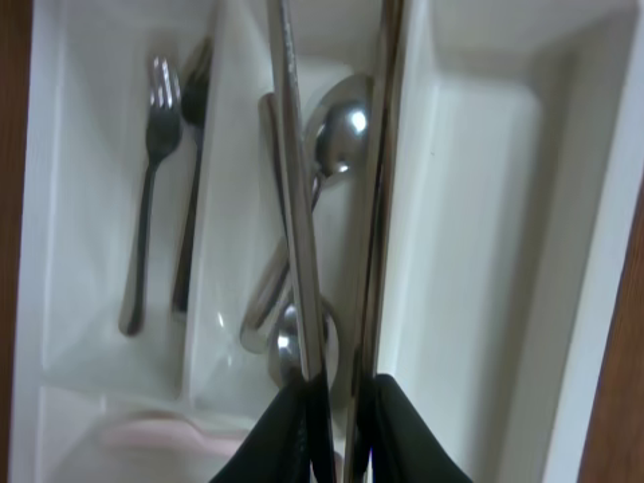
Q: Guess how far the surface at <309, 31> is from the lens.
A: Roughly 266 millimetres
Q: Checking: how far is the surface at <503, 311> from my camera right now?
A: Roughly 253 millimetres
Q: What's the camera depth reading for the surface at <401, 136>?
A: Roughly 255 millimetres
